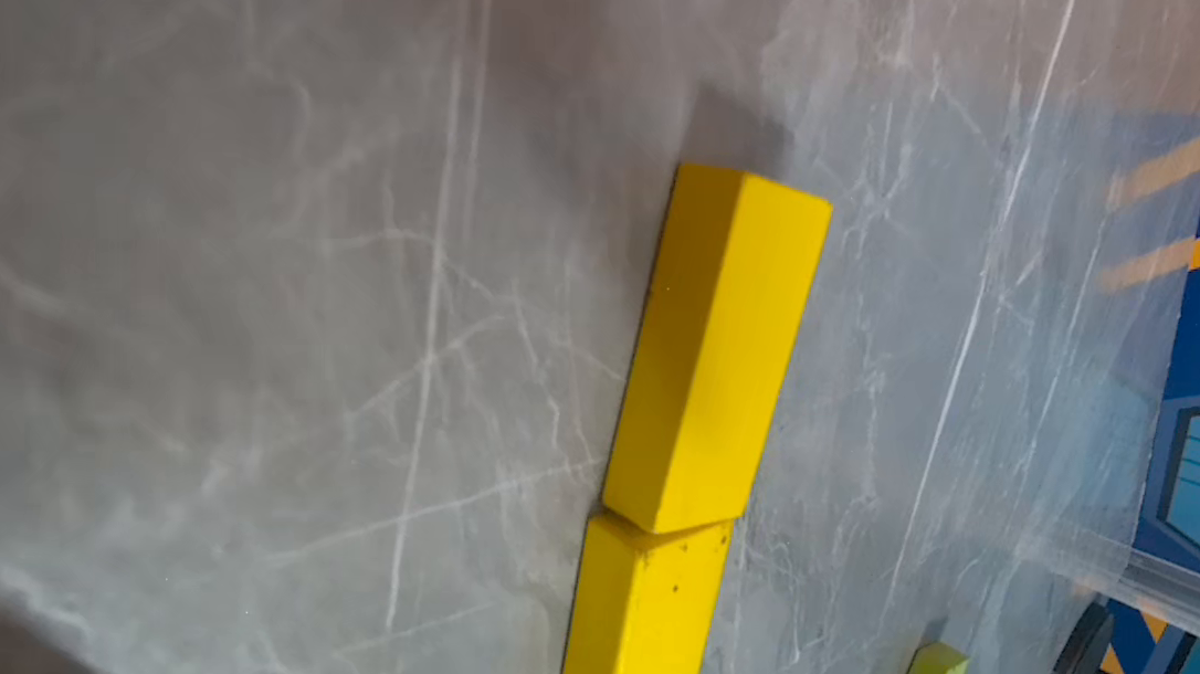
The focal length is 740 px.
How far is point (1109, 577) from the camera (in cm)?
70.4
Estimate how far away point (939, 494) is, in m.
0.28
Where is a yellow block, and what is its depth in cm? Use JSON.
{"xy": [743, 237], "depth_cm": 12.2}
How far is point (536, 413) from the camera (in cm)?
12.5
